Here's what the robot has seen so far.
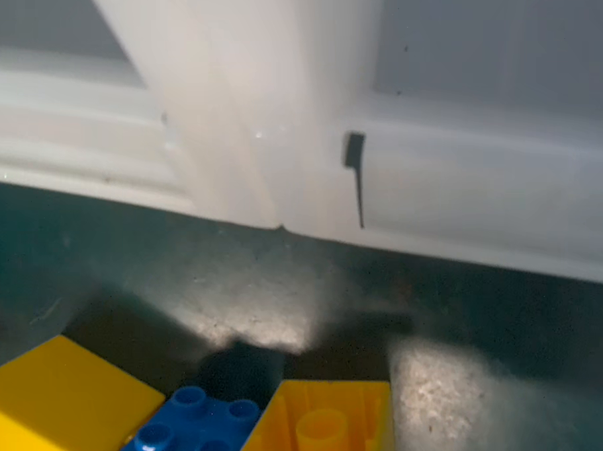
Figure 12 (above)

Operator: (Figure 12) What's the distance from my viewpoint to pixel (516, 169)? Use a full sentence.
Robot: The camera's distance to pixel (516, 169) comes out to 6.1 cm.
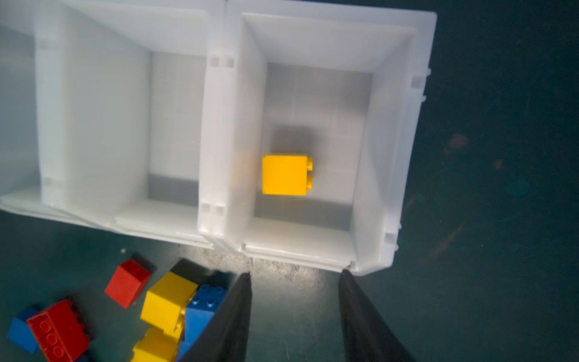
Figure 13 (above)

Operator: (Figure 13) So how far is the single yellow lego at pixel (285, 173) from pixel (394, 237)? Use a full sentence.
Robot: Between the single yellow lego at pixel (285, 173) and pixel (394, 237), the distance is 9.1 cm.
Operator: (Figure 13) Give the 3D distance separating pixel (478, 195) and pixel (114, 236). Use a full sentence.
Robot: Pixel (478, 195) and pixel (114, 236) sit about 39.2 cm from each other.
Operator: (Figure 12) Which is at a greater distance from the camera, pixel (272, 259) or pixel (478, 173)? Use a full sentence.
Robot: Of pixel (272, 259) and pixel (478, 173), the camera is farther from pixel (272, 259).
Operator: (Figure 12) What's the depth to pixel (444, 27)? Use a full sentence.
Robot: Along the camera's viewing axis, pixel (444, 27) is 9.8 cm out.
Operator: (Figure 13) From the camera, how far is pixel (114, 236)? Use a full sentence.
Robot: Pixel (114, 236) lies at roughly 23.7 cm from the camera.
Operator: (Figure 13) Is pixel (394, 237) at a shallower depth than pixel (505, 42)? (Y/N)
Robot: Y
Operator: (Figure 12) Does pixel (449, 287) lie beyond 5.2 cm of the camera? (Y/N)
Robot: Y
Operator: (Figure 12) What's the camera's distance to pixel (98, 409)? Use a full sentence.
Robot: Seen from the camera, pixel (98, 409) lies at a depth of 12.7 cm.
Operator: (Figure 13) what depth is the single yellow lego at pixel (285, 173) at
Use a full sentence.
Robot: The camera is separated from the single yellow lego at pixel (285, 173) by 17.3 cm.
